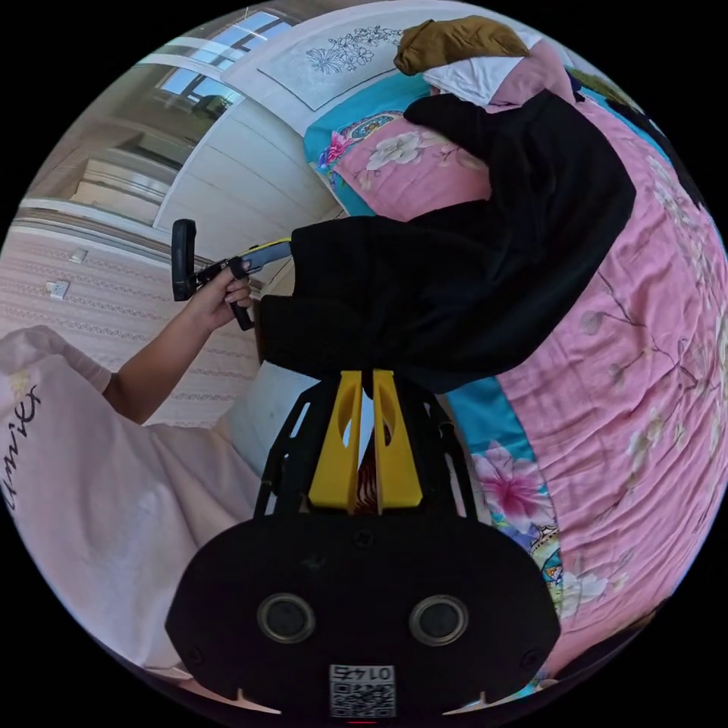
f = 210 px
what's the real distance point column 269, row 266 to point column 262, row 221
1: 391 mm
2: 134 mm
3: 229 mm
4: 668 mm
1: 391 mm
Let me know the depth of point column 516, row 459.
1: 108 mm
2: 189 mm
2: 189 mm
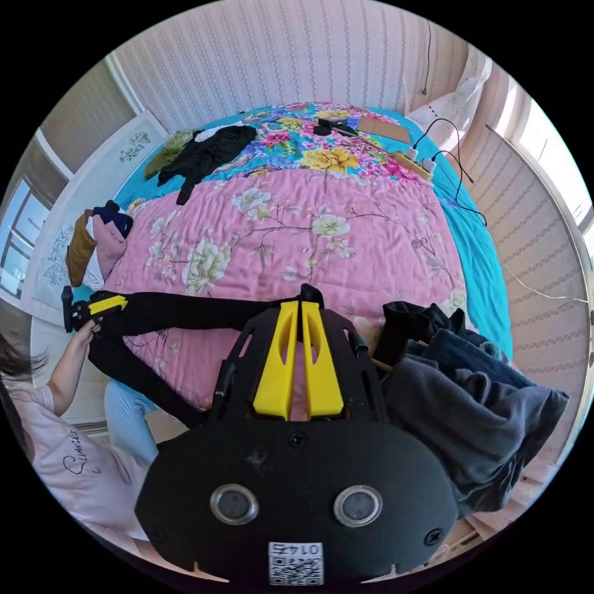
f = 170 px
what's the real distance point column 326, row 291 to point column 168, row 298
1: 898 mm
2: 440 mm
2: 440 mm
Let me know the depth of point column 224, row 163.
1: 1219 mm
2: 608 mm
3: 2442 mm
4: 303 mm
2: 608 mm
